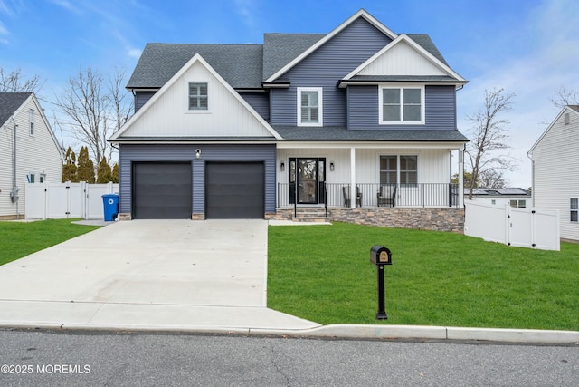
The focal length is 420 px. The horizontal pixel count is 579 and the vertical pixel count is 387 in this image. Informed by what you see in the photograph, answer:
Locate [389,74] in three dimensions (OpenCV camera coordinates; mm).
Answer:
(4356, -5165, 18375)

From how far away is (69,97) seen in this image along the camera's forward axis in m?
37.1

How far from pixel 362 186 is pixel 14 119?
63.8 feet

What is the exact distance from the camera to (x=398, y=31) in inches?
808

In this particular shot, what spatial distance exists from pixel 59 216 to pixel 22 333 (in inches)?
639

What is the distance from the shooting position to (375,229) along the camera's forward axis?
47.0 ft

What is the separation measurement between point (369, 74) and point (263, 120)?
534 centimetres

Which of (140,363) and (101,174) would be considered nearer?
(140,363)

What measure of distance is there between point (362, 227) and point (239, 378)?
36.4 ft

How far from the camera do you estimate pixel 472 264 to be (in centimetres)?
911

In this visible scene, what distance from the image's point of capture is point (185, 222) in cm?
1584

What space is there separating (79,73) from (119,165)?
82.5 ft

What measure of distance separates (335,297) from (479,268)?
381 cm

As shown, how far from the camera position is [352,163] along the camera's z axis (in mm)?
17078

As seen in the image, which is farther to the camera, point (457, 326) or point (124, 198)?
point (124, 198)

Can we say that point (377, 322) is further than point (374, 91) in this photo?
No

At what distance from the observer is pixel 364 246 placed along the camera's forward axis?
36.4 ft

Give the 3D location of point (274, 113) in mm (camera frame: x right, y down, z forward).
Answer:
(-663, -3534, 18719)

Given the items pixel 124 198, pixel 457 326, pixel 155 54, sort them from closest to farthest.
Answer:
pixel 457 326
pixel 124 198
pixel 155 54

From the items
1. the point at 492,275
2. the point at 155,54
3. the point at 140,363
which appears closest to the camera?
the point at 140,363

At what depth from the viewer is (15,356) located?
14.9 ft

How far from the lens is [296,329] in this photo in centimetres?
545

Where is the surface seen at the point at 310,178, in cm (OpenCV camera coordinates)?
(93, -67, 1847)
